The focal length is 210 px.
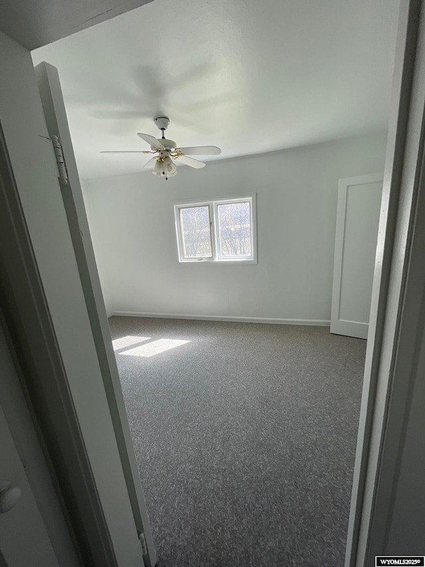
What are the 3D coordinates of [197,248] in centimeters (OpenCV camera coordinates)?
(-25, -59, 354)

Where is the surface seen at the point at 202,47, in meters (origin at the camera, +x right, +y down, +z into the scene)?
(-0.06, -1.32, 1.18)

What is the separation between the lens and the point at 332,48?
4.00 feet

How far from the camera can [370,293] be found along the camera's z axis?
2574mm

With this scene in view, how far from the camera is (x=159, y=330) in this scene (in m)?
3.45

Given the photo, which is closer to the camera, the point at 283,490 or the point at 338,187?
the point at 283,490

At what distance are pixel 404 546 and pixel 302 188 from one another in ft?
10.0

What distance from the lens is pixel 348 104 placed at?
5.87ft

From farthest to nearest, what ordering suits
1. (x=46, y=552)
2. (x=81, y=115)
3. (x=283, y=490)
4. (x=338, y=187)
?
(x=338, y=187), (x=81, y=115), (x=283, y=490), (x=46, y=552)

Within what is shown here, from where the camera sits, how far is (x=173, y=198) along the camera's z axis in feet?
10.9

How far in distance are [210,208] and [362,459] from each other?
3.16m

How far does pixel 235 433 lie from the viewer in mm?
1589

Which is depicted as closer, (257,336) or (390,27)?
(390,27)

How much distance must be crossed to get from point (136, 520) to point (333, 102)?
2959mm

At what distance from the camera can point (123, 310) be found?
165 inches

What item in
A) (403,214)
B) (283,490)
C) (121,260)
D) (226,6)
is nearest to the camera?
(403,214)

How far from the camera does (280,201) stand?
2.92m

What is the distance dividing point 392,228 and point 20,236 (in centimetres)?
87

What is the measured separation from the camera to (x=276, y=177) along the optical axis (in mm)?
2865

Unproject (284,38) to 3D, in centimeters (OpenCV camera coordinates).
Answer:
(39, -133, 115)

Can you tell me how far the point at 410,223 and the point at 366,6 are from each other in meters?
1.35

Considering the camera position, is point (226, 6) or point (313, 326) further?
point (313, 326)

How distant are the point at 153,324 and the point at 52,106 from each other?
11.2 feet
